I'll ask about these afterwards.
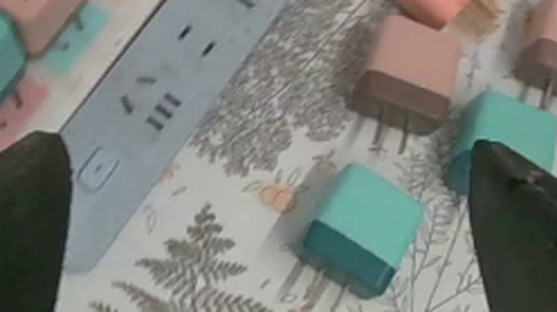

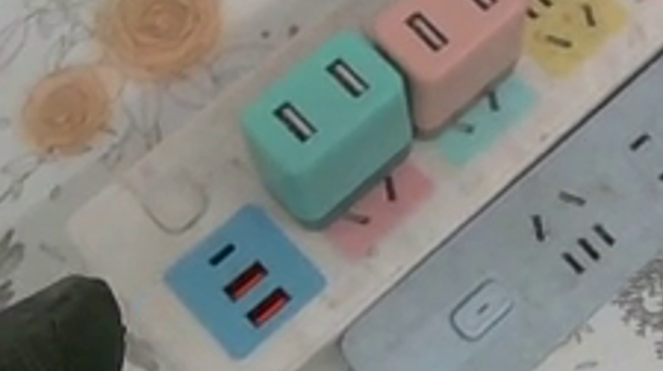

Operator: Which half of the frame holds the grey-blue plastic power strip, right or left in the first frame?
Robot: left
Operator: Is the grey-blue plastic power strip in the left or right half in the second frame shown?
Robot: right
